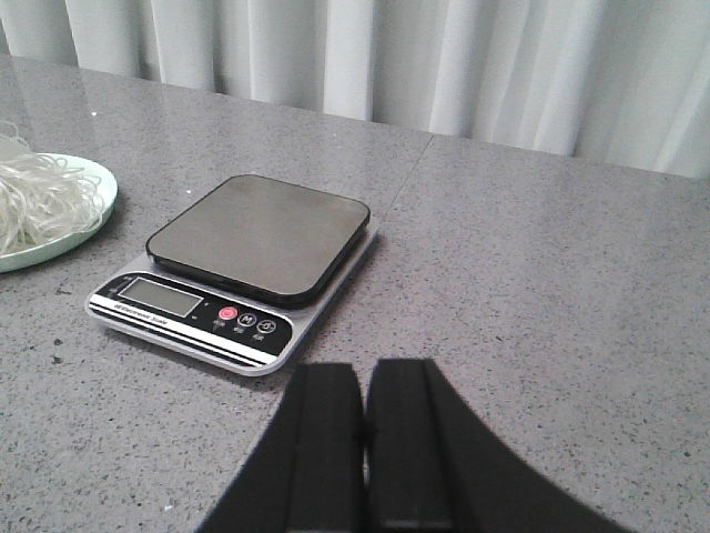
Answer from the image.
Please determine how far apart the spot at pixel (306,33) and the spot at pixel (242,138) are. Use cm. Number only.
20.0
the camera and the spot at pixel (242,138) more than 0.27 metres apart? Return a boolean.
true
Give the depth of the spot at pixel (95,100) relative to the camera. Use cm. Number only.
73.2
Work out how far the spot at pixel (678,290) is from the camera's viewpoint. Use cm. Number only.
46.1
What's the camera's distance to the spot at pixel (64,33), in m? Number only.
0.870
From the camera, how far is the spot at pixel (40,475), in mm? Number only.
295
